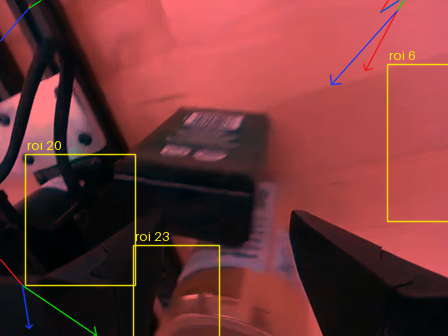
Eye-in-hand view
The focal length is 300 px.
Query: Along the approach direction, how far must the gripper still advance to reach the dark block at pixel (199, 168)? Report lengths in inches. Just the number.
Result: 0.4
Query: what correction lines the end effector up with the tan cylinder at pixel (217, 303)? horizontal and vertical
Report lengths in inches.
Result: 0.1 to the left, then 0.8 down
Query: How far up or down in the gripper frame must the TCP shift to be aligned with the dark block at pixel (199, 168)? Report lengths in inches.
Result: 0.7 up
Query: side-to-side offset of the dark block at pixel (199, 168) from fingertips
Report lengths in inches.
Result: 0.3 to the left
